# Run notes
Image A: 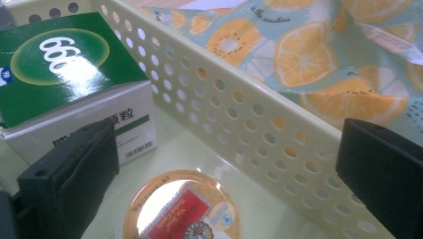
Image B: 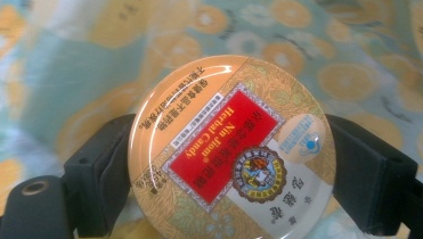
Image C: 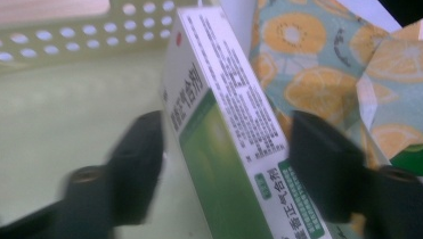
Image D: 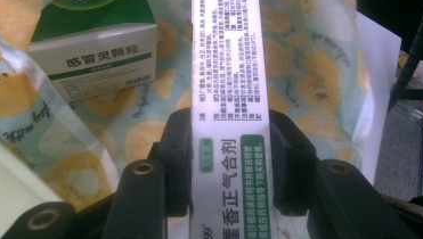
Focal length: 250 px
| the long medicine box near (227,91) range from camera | 8 cm. |
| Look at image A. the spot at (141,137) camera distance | 18 cm. |
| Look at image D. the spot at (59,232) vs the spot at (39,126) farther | The spot at (39,126). |
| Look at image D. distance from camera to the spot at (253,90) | 9 cm. |
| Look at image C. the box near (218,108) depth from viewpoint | 12 cm. |
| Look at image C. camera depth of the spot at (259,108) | 13 cm. |
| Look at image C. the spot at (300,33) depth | 19 cm. |
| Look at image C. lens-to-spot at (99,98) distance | 20 cm. |
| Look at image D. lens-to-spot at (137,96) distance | 22 cm. |
